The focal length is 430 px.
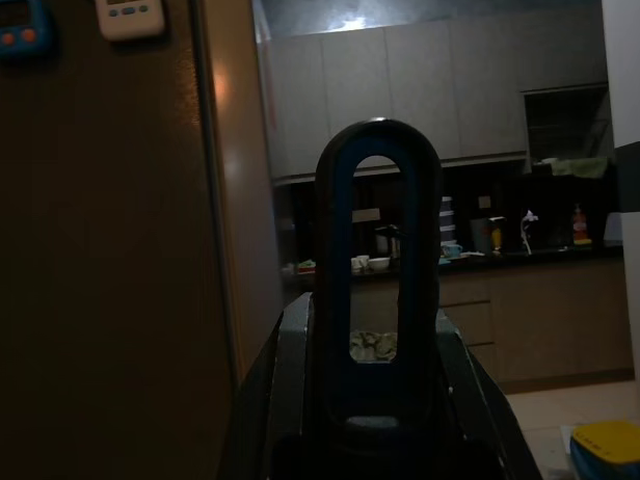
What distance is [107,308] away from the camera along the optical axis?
1.365 ft

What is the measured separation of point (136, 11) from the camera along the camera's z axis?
0.42m

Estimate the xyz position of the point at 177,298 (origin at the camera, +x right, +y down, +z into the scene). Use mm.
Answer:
(-140, 58, 418)

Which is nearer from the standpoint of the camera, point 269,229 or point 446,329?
point 446,329

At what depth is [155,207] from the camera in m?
0.42

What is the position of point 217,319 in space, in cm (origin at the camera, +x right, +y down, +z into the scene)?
(-10.0, 7.9, 41.8)

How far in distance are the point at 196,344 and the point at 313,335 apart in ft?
1.21

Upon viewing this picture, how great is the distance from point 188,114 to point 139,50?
0.08 metres

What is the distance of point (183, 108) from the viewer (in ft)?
1.39

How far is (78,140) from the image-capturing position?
41.7cm

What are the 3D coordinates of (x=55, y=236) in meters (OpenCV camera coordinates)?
(-0.260, -0.003, 0.417)

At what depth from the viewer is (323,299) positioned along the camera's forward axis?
76mm

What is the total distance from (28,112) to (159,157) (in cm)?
13.2

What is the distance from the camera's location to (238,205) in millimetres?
423

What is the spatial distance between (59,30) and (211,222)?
239 millimetres

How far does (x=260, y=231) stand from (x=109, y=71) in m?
0.22

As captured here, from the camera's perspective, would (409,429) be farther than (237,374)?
No

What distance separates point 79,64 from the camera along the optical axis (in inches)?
16.41

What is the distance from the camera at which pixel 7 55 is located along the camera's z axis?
1.334 ft

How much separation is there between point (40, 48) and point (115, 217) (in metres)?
0.17

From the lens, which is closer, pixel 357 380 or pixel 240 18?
pixel 357 380
